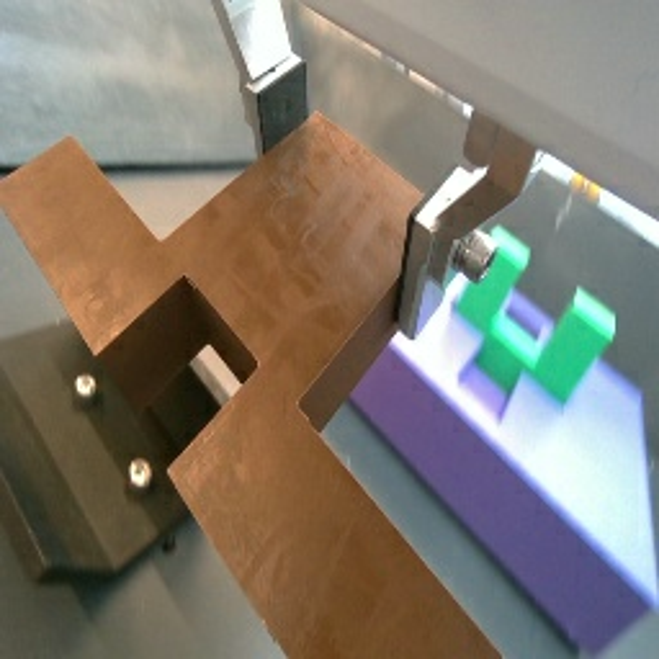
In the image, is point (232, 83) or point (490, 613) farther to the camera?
point (232, 83)

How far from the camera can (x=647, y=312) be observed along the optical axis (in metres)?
0.44

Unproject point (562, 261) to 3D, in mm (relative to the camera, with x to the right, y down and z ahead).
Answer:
(286, -61, 475)

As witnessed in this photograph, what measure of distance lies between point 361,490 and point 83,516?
0.459 ft

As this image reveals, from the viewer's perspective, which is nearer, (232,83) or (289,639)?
(289,639)

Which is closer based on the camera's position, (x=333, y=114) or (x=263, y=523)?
(x=263, y=523)

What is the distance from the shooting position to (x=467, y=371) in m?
0.33

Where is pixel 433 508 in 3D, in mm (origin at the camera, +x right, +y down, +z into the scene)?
(75, 90, 268)

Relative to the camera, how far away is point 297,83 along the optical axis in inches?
5.81

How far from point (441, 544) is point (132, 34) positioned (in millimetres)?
447

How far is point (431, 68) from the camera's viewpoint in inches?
2.98

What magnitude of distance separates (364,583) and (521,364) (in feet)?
0.91

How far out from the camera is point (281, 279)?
4.83 inches

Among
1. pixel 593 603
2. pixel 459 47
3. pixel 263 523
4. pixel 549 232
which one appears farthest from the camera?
pixel 549 232

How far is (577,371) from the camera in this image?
0.975 feet

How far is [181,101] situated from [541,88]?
0.45 metres

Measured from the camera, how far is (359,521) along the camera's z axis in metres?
0.09

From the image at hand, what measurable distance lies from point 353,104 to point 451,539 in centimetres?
48.5

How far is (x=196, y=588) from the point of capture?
180mm

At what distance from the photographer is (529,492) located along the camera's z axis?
0.769 feet

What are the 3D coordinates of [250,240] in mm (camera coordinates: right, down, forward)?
(-23, -21, 129)

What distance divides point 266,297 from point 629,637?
30.8cm

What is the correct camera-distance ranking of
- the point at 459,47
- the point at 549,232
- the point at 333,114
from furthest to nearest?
the point at 333,114 → the point at 549,232 → the point at 459,47
